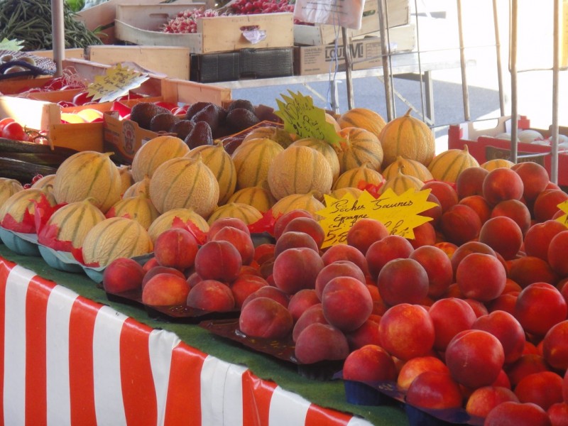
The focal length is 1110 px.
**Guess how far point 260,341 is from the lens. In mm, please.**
1558 mm

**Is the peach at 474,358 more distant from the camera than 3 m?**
nope

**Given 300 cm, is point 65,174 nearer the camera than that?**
yep

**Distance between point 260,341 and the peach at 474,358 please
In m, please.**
0.310 m

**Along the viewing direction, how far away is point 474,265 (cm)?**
153.4 cm

